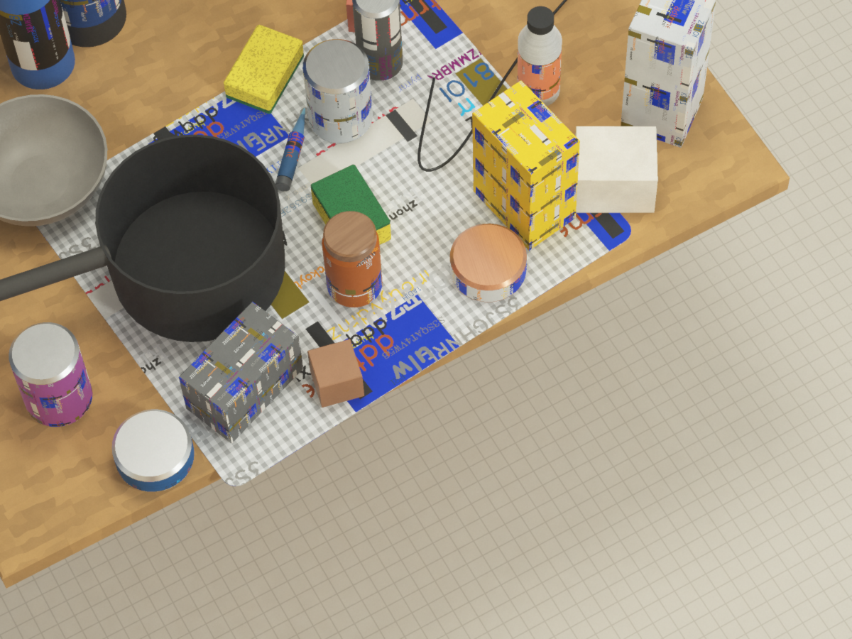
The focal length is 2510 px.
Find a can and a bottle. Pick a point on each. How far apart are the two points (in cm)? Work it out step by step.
Can: at (338, 90), depth: about 278.4 cm
Bottle: at (540, 55), depth: about 280.6 cm
Difference in the image plane: about 22.9 cm
Depth difference = 280.6 - 278.4 = 2.2 cm
Straight-line distance = sqrt(difference in the image plane^2 + depth difference^2) = sqrt(22.9^2 + 2.2^2) = 23.0 cm
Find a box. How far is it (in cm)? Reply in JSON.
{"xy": [525, 165], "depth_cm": 266.7}
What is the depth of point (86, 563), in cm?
329.3
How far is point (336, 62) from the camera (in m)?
2.799
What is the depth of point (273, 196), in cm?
274.1
